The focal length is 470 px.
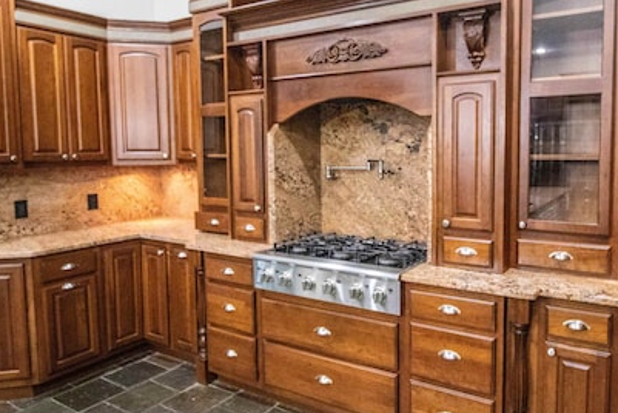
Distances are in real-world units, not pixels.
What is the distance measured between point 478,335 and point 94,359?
276 cm

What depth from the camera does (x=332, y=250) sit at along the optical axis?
9.31 ft

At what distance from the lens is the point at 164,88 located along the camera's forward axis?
3.91 metres

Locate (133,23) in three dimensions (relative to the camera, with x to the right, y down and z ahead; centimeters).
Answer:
(-137, -146, 382)

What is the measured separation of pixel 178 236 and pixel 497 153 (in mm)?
2360

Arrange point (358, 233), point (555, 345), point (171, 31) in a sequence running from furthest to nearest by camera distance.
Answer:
point (171, 31) → point (358, 233) → point (555, 345)

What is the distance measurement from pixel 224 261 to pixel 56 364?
1339mm

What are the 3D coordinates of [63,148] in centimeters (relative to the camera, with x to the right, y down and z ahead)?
(-177, -43, 363)

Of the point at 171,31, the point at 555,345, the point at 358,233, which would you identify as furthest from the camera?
the point at 171,31

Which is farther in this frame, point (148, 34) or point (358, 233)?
point (148, 34)

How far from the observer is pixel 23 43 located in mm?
3369

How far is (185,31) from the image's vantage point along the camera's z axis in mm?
3768

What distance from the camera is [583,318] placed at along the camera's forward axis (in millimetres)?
1939

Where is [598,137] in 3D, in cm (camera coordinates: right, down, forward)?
(135, -32, 203)

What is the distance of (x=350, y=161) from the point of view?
3240mm

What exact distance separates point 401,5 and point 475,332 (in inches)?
67.5

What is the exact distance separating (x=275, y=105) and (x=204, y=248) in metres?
1.04

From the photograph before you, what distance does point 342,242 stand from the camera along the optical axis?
3097 millimetres

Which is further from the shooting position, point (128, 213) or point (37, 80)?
point (128, 213)

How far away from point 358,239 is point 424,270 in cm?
85

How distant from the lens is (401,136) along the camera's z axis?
9.75ft

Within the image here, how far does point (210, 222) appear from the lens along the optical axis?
358cm
